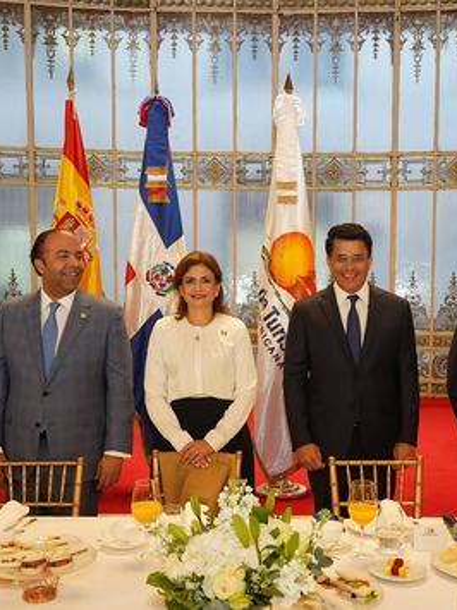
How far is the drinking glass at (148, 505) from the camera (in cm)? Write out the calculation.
Edge pixels: (145, 479), (145, 526)
True span ≈ 13.4 cm
Span in pixels = 526 - 479 = 47 px
Focal length ≈ 680 px
Depth = focal length × true span / span in pixels = 680 × 13.4 / 47 = 193.9 cm
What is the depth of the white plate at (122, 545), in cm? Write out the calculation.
Edge pixels: (98, 546), (144, 547)
True span ≈ 12.9 cm
Span in pixels = √((144 - 98)² + (547 - 546)²) = 46 px
Depth = focal length × true span / span in pixels = 680 × 12.9 / 46 = 190.7 cm
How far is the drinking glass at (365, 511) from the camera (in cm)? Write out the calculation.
Edge pixels: (362, 478), (362, 536)
True span ≈ 16.4 cm
Span in pixels = 536 - 478 = 58 px
Depth = focal length × true span / span in pixels = 680 × 16.4 / 58 = 192.3 cm
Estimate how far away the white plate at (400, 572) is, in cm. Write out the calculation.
Edge pixels: (368, 569), (428, 571)
True span ≈ 15.7 cm
Span in pixels = √((428 - 368)² + (571 - 569)²) = 60 px
Depth = focal length × true span / span in pixels = 680 × 15.7 / 60 = 177.9 cm
